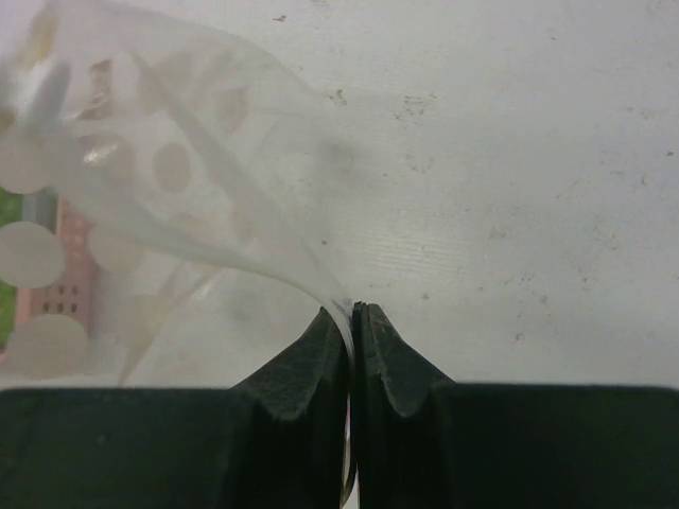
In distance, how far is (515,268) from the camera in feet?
1.165

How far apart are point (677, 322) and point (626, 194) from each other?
10.3cm

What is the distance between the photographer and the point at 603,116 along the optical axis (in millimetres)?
357

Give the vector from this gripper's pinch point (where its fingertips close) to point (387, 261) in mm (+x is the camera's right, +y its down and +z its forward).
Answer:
(36, -12, 226)

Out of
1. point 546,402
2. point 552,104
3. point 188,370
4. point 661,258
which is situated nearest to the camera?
point 546,402

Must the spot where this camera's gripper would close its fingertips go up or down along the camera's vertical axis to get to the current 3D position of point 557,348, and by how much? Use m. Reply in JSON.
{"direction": "down", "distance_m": 0.054}

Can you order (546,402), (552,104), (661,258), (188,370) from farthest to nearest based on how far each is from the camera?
(188,370)
(552,104)
(661,258)
(546,402)

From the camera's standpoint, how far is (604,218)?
1.139 feet

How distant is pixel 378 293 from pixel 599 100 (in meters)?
0.237

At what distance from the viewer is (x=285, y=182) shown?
0.400 metres

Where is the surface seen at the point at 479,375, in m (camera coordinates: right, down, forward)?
(0.108, 0.094, 0.351)

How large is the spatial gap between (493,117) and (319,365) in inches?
13.37

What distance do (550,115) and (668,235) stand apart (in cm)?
13.1

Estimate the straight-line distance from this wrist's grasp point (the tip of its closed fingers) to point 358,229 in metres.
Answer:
0.237

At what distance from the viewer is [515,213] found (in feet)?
1.182

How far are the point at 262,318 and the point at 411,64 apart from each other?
25.1 cm

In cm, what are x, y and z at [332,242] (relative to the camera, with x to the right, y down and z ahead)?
(-0.5, -1.0, 38.5)

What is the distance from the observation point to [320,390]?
0.079 metres

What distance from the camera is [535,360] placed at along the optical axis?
1.129ft

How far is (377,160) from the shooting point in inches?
15.23

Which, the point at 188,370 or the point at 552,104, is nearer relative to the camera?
the point at 552,104

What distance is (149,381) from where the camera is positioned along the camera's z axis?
0.402 metres

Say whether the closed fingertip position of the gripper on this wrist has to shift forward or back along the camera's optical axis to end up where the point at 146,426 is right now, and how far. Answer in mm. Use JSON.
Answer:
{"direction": "back", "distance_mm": 117}

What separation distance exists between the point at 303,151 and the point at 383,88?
0.286 ft

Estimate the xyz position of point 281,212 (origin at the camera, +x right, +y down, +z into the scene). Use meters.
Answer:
(-0.049, -0.036, 0.398)

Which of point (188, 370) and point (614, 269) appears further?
point (188, 370)

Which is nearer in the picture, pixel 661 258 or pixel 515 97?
pixel 661 258
